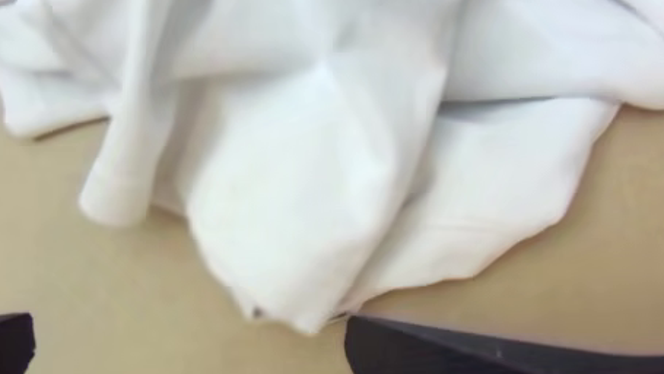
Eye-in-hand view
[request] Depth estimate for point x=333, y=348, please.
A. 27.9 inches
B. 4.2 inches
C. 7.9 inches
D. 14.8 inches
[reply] C
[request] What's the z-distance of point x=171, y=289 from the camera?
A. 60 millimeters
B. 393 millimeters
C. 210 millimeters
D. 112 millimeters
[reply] C
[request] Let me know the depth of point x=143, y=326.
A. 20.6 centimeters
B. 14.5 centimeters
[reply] A
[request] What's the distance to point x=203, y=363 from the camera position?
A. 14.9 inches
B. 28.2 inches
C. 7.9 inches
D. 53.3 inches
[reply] C
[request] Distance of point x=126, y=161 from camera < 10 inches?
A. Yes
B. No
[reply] A
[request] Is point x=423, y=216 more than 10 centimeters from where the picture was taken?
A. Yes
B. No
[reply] A
